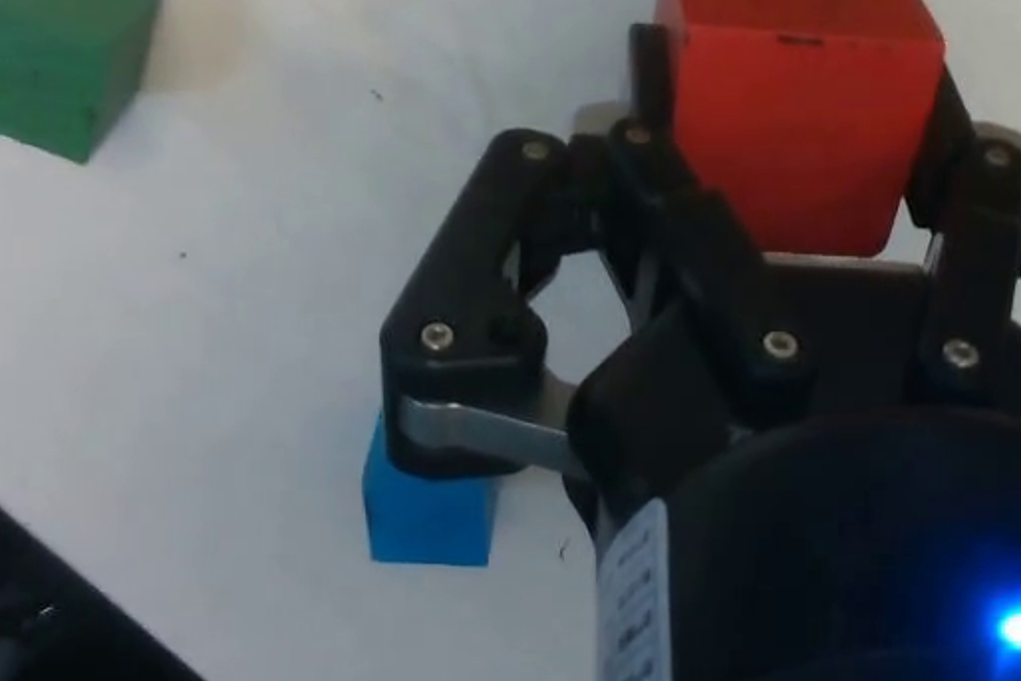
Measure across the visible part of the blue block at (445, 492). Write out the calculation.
Actual size ≈ 5.3 cm
Edge pixels: (363, 489), (494, 494)
Size in pixels = √((494 - 363)² + (494 - 489)²) = 131 px
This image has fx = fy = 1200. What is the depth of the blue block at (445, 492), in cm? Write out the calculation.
Distance = focal length × actual size / size in pixels = 1200 × 5.3 / 131 = 48.5 cm
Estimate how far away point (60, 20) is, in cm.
36.9
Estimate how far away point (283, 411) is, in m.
0.527
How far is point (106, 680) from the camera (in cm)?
68.7
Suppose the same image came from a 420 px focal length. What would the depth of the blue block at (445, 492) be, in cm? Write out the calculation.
Distance = focal length × actual size / size in pixels = 420 × 5.3 / 131 = 17.0 cm
